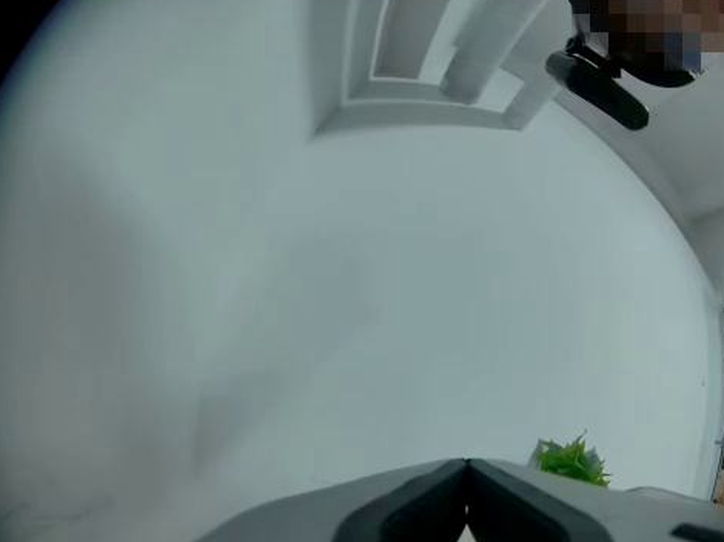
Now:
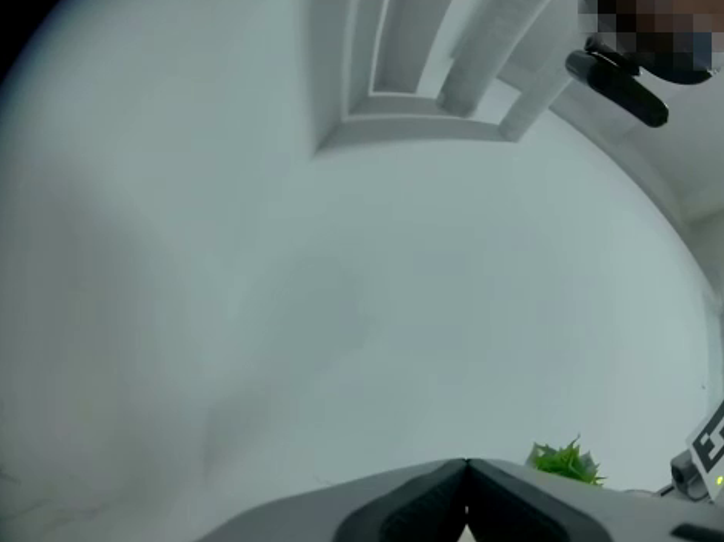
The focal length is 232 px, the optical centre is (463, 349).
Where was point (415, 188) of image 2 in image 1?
[416, 175]
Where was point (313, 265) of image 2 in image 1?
[309, 253]
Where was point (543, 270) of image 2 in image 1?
[548, 261]
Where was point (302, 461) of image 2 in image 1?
[298, 459]
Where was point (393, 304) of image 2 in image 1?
[393, 294]
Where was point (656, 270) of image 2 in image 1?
[660, 264]
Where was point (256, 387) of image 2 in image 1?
[249, 382]
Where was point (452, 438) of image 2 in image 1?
[455, 434]
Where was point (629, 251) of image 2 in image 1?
[633, 245]
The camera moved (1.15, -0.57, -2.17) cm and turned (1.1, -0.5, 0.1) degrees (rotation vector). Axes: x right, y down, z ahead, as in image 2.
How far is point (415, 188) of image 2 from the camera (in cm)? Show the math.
Match in image 1: (416, 175)
Lens distortion: too large to triangulate
Depth ≈ 48.7 cm
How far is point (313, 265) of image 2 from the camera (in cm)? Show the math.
Match in image 1: (309, 253)
Lens distortion: too large to triangulate
Depth ≈ 39.6 cm
